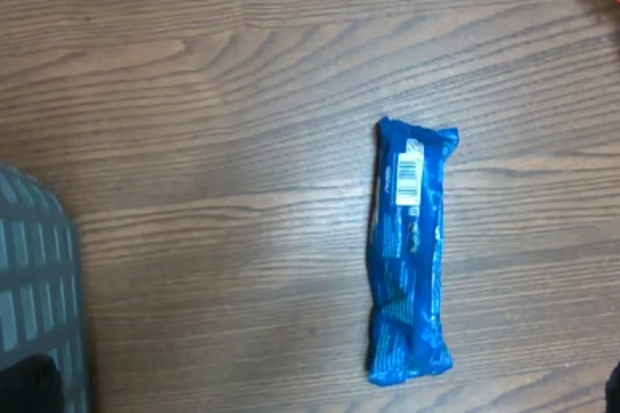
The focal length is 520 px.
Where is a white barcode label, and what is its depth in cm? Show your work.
Pixel: (408, 160)
Edges: (406, 204), (411, 152)
Size in pixels = √((411 - 406)² + (204 - 152)²) = 52 px
True size ≈ 3.7 cm
Depth = focal length · true size / size in pixels = 520 · 3.7 / 52 = 37.0 cm
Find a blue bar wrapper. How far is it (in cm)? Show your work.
Pixel: (408, 353)
Edges: (407, 377), (414, 126)
Size in pixels = √((414 - 407)² + (377 - 126)²) = 251 px
True size ≈ 18.1 cm
Depth = focal length · true size / size in pixels = 520 · 18.1 / 251 = 37.5 cm
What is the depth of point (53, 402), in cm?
8.7
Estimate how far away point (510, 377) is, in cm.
39.1
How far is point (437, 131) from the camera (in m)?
0.38
